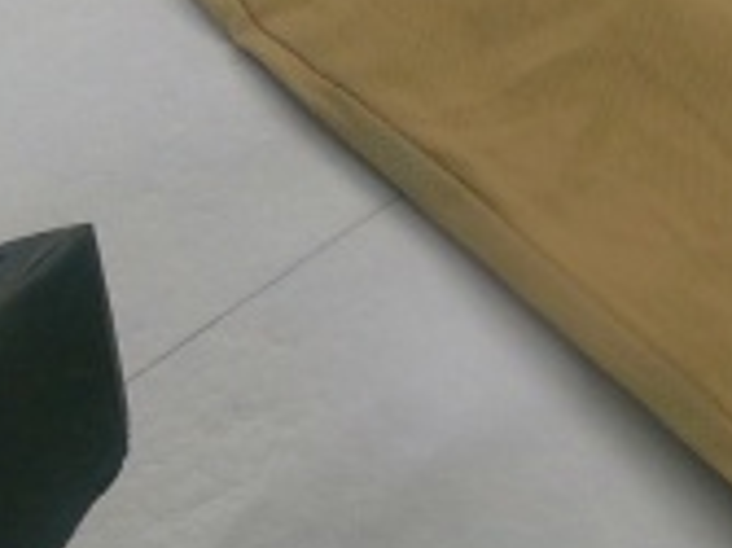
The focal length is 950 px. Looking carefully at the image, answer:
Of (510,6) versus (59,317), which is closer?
(59,317)

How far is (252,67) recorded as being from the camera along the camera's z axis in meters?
0.17

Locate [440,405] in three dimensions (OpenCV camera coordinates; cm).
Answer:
(1.1, 1.9, 13.9)

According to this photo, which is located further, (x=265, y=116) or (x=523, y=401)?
(x=265, y=116)

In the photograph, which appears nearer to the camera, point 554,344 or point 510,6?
point 554,344

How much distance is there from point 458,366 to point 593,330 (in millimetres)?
21

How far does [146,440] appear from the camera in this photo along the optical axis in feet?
0.45

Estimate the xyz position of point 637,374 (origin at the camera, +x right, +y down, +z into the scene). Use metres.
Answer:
(0.041, 0.015, 0.139)

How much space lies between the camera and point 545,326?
0.14m

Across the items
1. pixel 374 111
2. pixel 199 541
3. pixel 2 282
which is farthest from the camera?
pixel 374 111

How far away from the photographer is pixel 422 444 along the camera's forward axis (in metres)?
0.14

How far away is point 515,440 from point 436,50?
72 millimetres

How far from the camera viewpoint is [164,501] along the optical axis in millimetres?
133

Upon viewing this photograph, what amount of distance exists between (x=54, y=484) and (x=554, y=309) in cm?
8.3

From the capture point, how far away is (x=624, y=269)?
5.81 inches

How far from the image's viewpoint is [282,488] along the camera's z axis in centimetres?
13.3

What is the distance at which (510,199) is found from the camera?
155 mm

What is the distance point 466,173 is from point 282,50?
0.134 feet

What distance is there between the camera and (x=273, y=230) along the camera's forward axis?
0.16m

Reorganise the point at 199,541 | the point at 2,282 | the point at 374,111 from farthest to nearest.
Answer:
the point at 374,111
the point at 199,541
the point at 2,282

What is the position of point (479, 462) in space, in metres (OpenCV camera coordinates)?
(0.016, 0.027, 0.134)

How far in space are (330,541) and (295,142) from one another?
0.225 ft
